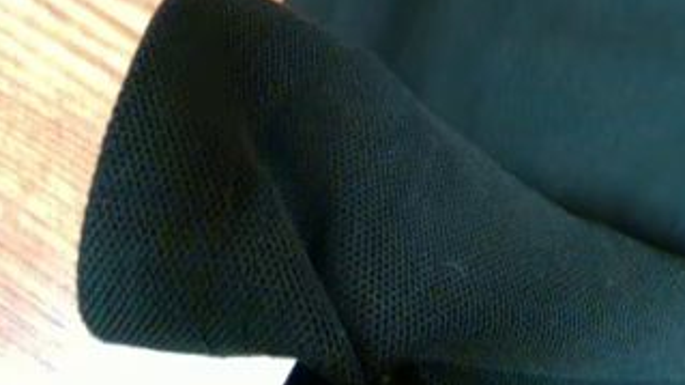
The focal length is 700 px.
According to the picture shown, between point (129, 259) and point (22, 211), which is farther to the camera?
point (22, 211)

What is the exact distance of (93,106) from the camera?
0.21 metres

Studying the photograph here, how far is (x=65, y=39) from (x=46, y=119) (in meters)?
0.03

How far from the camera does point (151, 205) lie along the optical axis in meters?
0.09

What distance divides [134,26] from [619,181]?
0.485ft

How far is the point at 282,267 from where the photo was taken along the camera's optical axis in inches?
3.70

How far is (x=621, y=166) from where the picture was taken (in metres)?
0.20

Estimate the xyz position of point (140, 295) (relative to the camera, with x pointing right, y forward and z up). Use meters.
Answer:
(-0.027, 0.096, -0.014)

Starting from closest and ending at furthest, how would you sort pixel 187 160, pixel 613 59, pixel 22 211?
pixel 187 160 → pixel 613 59 → pixel 22 211

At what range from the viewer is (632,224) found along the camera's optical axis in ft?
0.66

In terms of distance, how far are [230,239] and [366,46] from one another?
0.12 metres

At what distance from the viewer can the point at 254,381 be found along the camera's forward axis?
0.726ft

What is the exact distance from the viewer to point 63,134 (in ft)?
0.69

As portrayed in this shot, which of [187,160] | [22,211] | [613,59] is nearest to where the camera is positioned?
[187,160]

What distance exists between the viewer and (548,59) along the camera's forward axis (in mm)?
192

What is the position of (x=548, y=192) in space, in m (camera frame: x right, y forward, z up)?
(0.059, 0.200, 0.000)

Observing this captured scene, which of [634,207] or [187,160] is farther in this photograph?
[634,207]

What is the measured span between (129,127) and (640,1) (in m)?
0.15

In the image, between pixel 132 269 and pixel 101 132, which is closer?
pixel 132 269

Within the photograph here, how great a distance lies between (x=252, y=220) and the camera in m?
0.10

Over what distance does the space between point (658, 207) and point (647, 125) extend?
0.02 meters

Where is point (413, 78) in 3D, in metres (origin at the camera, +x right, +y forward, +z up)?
(0.020, 0.197, 0.033)
